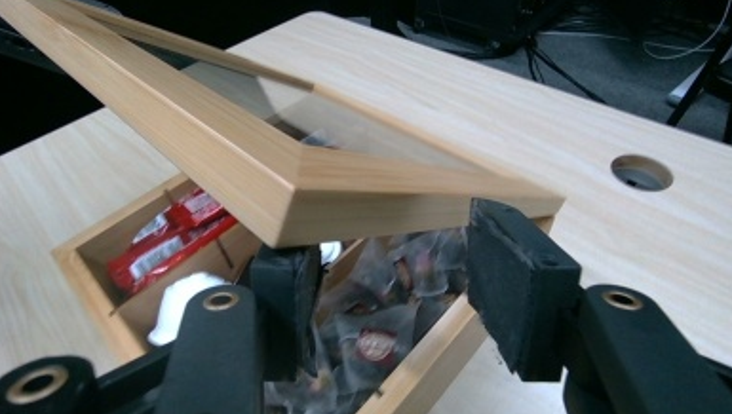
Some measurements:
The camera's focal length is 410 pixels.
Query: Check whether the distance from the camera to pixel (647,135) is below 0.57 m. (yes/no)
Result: yes
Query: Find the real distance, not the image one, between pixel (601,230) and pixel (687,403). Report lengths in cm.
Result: approximately 32.7 cm
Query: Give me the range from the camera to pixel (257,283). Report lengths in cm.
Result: approximately 7.3 cm
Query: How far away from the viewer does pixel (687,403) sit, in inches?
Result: approximately 1.9 in
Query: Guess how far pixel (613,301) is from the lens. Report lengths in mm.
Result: approximately 67 mm
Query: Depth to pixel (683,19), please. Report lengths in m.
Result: approximately 1.781 m
